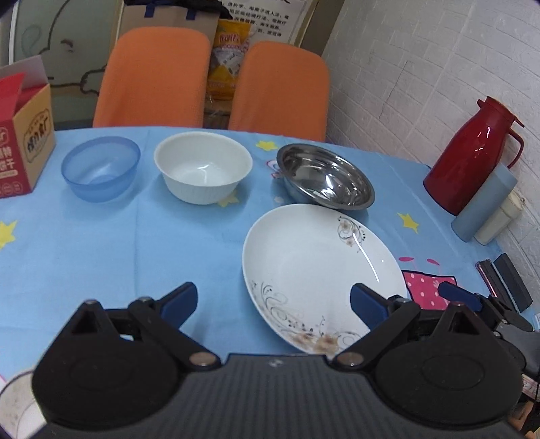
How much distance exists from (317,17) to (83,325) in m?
1.440

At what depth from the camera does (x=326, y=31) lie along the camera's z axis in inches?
40.42

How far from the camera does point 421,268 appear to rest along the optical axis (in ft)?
1.059

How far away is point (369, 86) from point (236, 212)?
0.876 meters

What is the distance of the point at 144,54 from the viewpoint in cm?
56.3

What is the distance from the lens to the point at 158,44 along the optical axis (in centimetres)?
56.1

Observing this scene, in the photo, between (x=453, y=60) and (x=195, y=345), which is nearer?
(x=195, y=345)

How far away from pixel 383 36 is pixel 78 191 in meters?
1.083

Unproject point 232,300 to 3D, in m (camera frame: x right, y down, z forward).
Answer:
(-0.041, 0.067, 0.215)

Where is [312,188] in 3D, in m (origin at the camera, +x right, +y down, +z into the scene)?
(0.047, -0.052, 0.356)

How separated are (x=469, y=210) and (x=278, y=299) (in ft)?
1.452

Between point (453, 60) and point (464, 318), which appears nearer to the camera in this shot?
point (464, 318)

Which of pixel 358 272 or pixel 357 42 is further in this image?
pixel 357 42

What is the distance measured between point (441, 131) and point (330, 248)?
0.602 m

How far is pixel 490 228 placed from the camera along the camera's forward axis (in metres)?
0.420

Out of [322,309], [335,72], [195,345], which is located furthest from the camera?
[335,72]

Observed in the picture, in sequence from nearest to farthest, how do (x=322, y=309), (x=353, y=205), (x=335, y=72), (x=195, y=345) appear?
(x=195, y=345) → (x=322, y=309) → (x=353, y=205) → (x=335, y=72)

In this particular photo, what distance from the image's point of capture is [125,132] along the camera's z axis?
0.338 metres

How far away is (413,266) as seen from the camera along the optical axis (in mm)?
321

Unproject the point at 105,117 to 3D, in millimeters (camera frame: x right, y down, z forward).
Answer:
(-558, -344, 613)

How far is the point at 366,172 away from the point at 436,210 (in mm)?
189

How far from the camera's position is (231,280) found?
0.229m

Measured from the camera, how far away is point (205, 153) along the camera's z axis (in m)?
0.316
